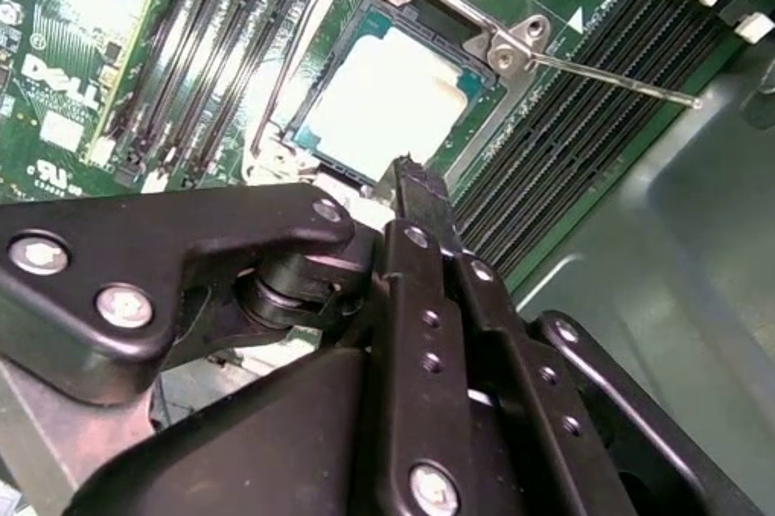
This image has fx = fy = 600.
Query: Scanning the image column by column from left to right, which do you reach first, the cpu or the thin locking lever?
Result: the cpu
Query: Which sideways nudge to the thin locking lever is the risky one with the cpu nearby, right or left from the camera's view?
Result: left
